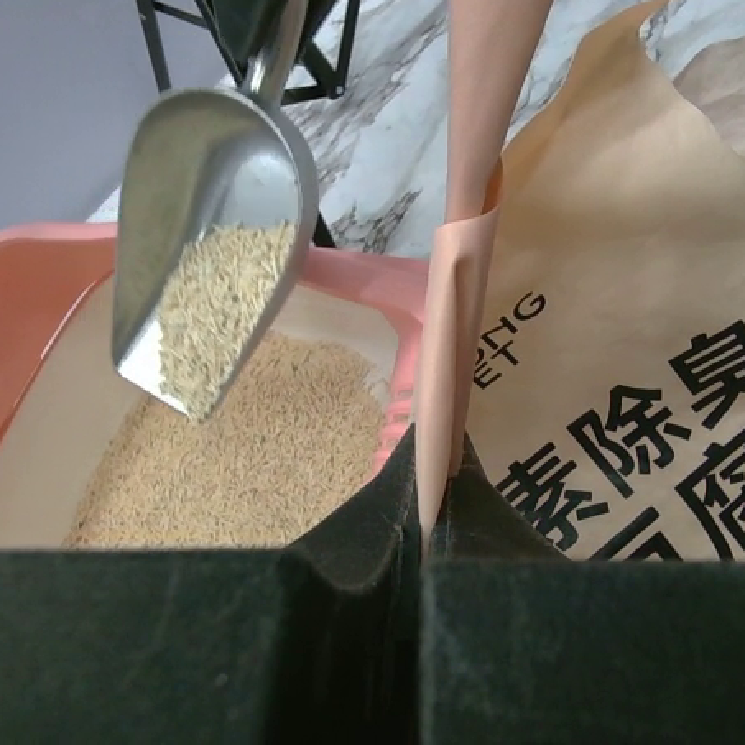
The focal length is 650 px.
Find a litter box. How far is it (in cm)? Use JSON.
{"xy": [33, 398], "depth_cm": 43.3}
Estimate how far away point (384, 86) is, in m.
0.552
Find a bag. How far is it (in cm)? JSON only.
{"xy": [663, 411], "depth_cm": 14.7}
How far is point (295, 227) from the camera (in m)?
0.247
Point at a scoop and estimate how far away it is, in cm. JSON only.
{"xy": [217, 160], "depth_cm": 25.8}
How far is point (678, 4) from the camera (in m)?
0.459
